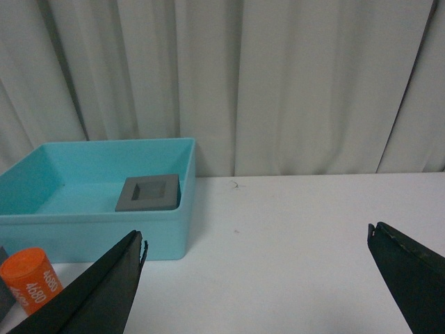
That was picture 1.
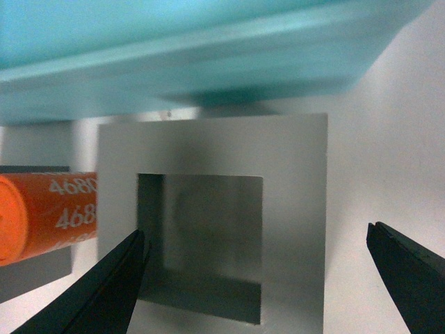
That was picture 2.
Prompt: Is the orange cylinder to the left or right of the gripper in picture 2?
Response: Left

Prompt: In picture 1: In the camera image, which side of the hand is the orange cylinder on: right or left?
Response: Left

